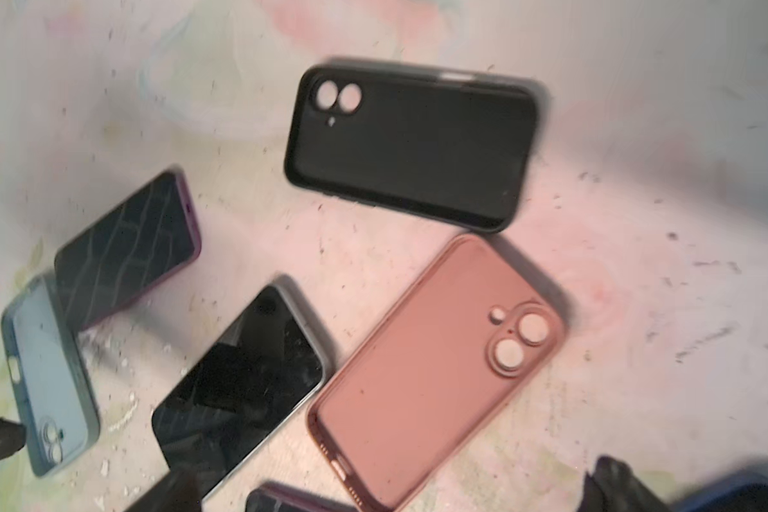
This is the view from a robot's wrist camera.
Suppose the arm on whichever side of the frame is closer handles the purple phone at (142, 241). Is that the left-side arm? yes
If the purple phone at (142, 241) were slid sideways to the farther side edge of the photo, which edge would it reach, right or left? right
